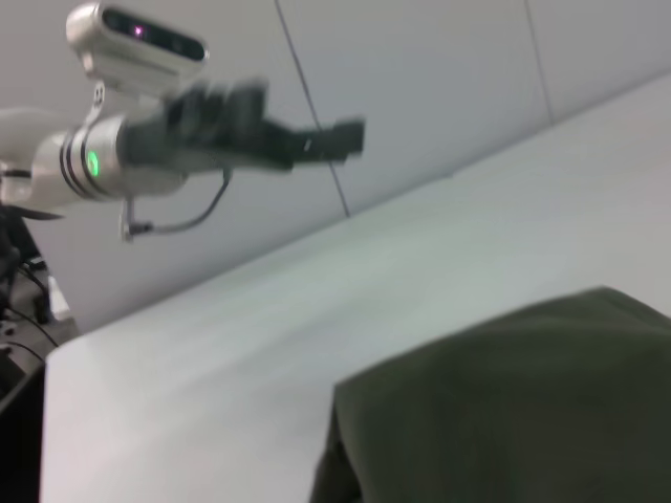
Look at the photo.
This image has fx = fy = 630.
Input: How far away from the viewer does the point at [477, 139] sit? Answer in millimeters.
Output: 1002 mm
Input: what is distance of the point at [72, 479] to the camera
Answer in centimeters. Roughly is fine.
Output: 48 cm
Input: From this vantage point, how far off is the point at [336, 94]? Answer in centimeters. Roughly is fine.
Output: 91 cm
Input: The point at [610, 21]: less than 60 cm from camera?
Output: No
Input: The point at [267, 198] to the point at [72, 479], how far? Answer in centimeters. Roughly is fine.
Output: 49 cm
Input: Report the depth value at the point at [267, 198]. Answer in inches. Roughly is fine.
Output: 35 in
